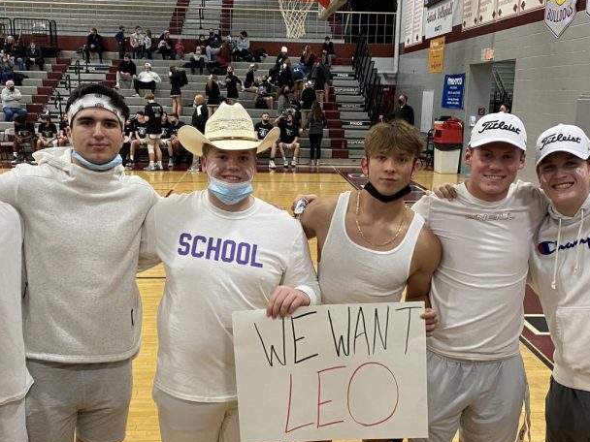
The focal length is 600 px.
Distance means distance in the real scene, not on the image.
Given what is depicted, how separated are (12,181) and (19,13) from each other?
1003 inches

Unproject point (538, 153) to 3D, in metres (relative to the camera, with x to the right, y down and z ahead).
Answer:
(0.96, -0.27, 2.38)

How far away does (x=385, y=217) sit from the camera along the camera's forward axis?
2.31 metres

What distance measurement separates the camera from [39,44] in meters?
21.0

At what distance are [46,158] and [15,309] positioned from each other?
1.92ft

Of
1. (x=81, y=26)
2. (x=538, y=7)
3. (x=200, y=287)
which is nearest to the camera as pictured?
(x=200, y=287)

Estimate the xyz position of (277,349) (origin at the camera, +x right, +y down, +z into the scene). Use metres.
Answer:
(-0.07, 0.47, 2.16)

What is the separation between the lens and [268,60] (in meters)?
21.5

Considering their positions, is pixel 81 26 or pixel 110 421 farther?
pixel 81 26

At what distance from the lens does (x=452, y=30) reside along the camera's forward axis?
52.0 ft

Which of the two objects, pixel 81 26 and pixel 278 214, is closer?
pixel 278 214

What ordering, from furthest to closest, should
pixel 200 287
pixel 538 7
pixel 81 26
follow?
1. pixel 81 26
2. pixel 538 7
3. pixel 200 287

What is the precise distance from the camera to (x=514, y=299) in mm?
2312

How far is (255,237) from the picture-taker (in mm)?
2187

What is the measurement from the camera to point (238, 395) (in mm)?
2138

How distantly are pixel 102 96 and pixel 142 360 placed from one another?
288 centimetres

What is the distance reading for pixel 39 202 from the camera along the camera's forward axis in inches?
85.5

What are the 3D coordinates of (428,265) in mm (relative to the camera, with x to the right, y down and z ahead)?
(513, 171, 2291)

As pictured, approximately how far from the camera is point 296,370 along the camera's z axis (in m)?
2.21

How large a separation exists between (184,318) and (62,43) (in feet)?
71.2

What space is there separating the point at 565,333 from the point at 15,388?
6.57 ft

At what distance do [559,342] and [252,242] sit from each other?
4.08ft

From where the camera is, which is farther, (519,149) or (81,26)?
(81,26)
